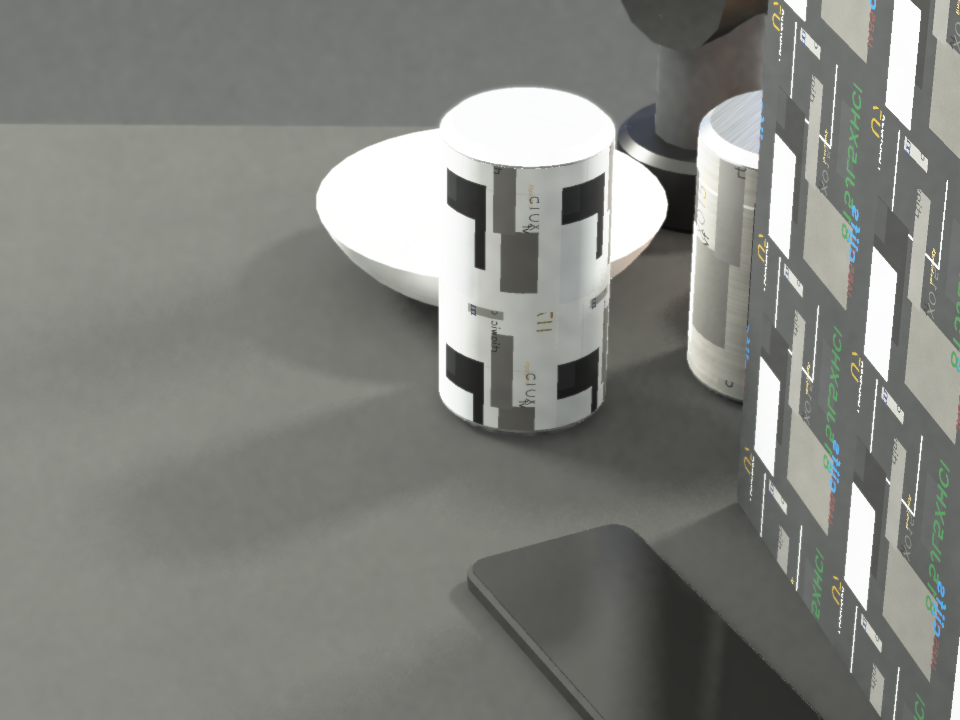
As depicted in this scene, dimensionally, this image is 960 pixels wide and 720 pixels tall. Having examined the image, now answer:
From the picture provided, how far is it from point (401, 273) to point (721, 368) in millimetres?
137

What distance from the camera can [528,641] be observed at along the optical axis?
976mm

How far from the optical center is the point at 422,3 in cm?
327.9

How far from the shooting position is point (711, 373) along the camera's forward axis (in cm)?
113.1

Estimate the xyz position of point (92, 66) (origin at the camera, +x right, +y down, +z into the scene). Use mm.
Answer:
(-423, -321, 3113)

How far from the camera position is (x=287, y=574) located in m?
1.024

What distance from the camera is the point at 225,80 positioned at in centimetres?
308.4

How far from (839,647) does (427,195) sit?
0.361 meters

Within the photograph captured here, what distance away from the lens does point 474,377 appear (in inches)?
43.26

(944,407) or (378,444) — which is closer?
(944,407)

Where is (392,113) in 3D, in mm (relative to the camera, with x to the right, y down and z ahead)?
(-93, -261, 3013)

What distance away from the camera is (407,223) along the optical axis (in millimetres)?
1250

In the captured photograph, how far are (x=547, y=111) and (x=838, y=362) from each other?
188mm

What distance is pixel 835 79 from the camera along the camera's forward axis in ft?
3.016

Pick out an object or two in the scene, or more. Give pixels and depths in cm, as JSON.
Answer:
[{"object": "can", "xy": [525, 259], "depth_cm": 106.7}]

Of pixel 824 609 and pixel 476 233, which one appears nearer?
pixel 824 609

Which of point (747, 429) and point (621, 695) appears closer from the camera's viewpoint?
point (621, 695)

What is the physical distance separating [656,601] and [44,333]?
317 mm
